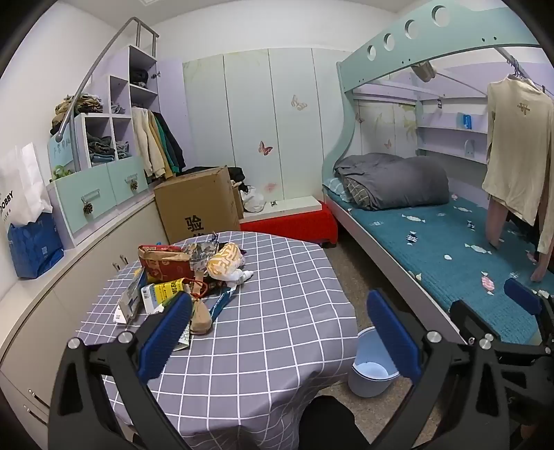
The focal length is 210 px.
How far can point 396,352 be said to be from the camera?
0.224ft

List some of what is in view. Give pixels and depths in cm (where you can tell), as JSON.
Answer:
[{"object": "cardboard box", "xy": [197, 203], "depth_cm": 118.2}, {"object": "cream shirt", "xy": [516, 149]}, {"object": "bunk bed", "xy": [450, 249], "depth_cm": 80.1}, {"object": "white cubby shelves", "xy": [111, 119], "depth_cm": 80.2}, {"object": "blue bag", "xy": [35, 249]}, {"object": "red bench", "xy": [291, 222], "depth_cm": 168.0}]

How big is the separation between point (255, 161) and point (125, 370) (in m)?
1.885

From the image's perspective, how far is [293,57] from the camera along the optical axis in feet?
4.679

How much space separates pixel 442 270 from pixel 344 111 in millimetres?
1592

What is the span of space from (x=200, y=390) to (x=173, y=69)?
6.945ft

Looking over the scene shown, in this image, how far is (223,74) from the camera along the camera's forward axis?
144.2 centimetres

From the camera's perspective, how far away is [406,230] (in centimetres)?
106.6

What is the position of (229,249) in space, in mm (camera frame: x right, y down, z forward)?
(-99, 37, 423)

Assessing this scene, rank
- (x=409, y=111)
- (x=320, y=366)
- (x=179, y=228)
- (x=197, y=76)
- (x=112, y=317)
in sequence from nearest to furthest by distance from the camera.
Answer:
(x=320, y=366) < (x=112, y=317) < (x=179, y=228) < (x=197, y=76) < (x=409, y=111)

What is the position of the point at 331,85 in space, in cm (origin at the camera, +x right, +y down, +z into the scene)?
(47.6, -132.1, 155.9)

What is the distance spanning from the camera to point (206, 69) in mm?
1395

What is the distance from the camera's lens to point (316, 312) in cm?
31.5

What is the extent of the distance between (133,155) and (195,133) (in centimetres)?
67.2

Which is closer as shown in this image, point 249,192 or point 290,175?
point 249,192

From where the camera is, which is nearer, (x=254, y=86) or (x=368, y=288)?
(x=368, y=288)

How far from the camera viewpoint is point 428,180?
126.4 cm

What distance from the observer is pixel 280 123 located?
1.690 meters
